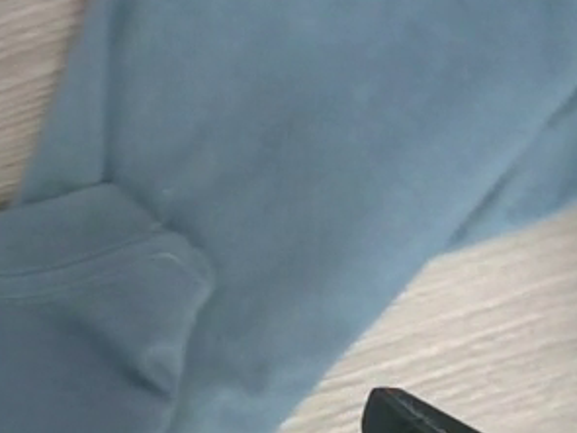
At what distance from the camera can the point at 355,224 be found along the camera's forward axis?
26.2 centimetres

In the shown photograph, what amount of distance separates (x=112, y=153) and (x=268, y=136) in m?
0.050

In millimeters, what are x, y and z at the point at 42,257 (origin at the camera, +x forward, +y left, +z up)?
(244, 81, -13)

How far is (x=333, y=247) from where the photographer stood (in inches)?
10.28

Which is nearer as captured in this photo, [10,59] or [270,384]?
[10,59]

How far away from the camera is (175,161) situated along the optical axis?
0.248 metres

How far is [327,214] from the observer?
0.260 m

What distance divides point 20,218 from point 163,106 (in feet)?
0.191

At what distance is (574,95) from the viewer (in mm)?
269

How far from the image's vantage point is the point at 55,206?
0.242 metres

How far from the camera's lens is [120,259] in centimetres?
24.8

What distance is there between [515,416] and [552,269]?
0.054 metres

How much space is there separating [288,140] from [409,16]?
53mm

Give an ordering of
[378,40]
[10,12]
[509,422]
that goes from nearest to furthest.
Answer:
1. [10,12]
2. [378,40]
3. [509,422]

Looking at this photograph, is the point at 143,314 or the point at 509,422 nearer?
the point at 143,314

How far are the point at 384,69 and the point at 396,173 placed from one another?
3.3cm

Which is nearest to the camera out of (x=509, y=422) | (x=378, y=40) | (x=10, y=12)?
(x=10, y=12)

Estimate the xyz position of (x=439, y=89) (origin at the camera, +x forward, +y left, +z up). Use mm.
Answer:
(260, -47, 40)

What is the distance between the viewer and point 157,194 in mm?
248

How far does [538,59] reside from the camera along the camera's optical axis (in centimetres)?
26.5

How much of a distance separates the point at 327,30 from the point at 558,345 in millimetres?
136

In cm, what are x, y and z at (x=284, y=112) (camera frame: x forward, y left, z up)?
(25.2, 0.2, 3.2)

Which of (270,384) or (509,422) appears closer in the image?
(270,384)
